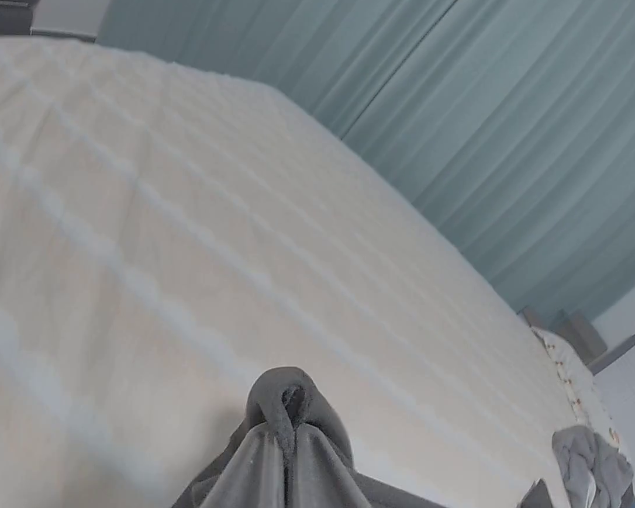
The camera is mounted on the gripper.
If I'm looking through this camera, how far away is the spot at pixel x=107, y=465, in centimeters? ~8.3cm
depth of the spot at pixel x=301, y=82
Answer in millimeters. ~1250mm
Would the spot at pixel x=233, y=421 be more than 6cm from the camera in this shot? yes
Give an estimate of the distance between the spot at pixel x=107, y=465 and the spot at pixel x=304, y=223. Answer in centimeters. ~29.9cm
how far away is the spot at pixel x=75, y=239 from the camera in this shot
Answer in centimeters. ~13.9cm
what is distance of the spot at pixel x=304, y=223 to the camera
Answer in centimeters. ~35.0cm
